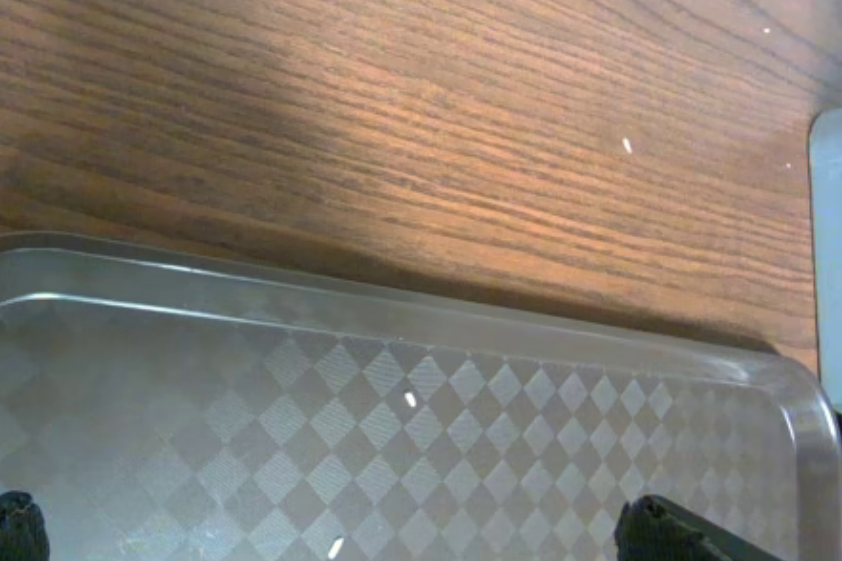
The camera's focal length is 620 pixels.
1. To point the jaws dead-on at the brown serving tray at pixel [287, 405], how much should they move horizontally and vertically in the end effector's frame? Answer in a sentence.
Aligning the claw with the brown serving tray at pixel [287, 405] in the gripper's own frame takes 1.3 cm left and 4.2 cm down.
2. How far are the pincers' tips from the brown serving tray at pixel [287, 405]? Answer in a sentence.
The distance separating the brown serving tray at pixel [287, 405] from the fingertips is 10.4 cm.
